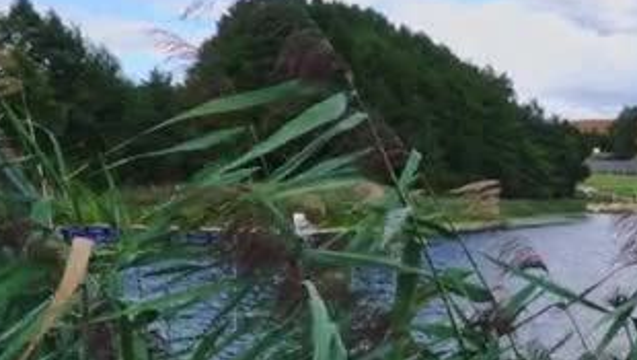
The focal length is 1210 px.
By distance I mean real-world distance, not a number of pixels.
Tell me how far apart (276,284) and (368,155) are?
563 mm

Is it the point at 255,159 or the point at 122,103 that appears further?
the point at 122,103

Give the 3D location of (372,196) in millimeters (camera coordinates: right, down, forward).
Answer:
(148, 45, 3295)

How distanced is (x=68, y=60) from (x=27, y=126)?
1003cm

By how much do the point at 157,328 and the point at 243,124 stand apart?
0.66 meters

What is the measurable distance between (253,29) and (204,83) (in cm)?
21

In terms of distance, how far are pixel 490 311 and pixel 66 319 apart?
3.96ft

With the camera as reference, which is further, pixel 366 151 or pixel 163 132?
pixel 163 132

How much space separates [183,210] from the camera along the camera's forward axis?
3353mm

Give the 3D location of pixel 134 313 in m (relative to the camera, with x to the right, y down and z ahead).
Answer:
(-0.46, 0.33, 3.08)

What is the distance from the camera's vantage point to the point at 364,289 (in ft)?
11.1

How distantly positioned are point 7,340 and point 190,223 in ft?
1.89

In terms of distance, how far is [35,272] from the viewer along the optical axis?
3.02 meters

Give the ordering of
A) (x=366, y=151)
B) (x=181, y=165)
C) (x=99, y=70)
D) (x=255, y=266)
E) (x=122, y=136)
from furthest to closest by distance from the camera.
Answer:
(x=99, y=70) > (x=122, y=136) > (x=181, y=165) > (x=366, y=151) > (x=255, y=266)

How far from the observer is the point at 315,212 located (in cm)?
340

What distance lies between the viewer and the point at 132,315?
10.2ft

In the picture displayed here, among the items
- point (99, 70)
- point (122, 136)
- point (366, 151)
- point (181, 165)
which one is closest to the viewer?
point (366, 151)

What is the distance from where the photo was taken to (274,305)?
3.00 m

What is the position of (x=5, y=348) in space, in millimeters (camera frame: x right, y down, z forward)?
(-822, 444, 3267)

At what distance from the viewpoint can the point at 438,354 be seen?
11.8ft

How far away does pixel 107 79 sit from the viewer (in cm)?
687

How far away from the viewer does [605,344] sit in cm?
364

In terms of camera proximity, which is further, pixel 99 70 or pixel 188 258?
pixel 99 70
